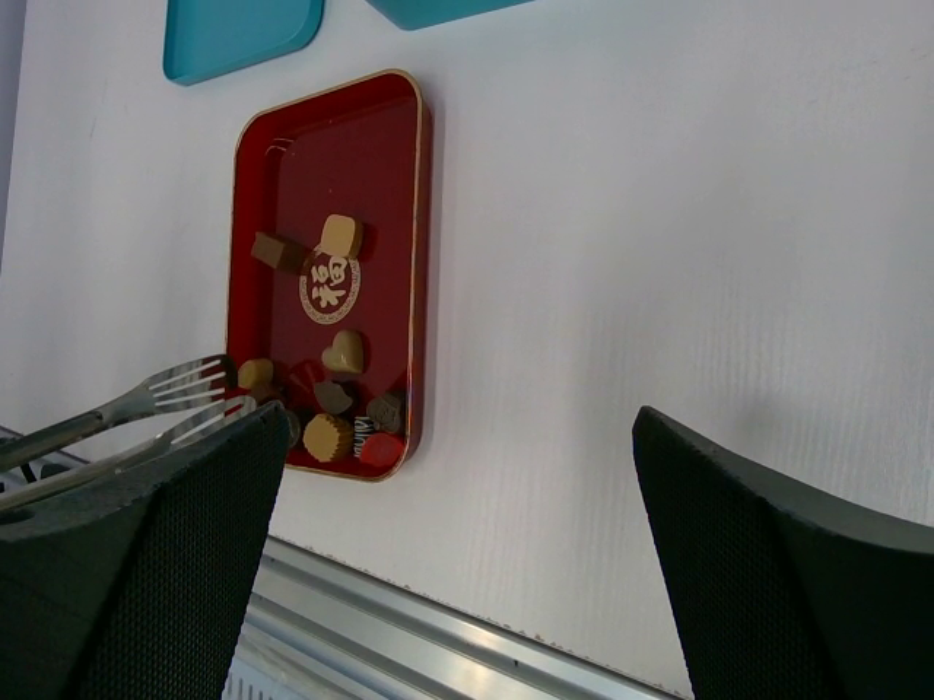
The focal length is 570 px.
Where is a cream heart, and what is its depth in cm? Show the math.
Pixel: (345, 353)
Endpoints: (341, 370), (346, 331)
Size in the image = sqrt((346 - 341)**2 + (370 - 331)**2) = 39 px
True size ~ 2.4 cm
Depth = focal length * true size / size in the image = 570 * 2.4 / 39 = 35.1 cm
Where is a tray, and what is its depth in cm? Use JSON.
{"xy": [345, 149], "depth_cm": 37.4}
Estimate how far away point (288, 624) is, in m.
0.381
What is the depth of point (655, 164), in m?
0.265
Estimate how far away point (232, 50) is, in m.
0.447
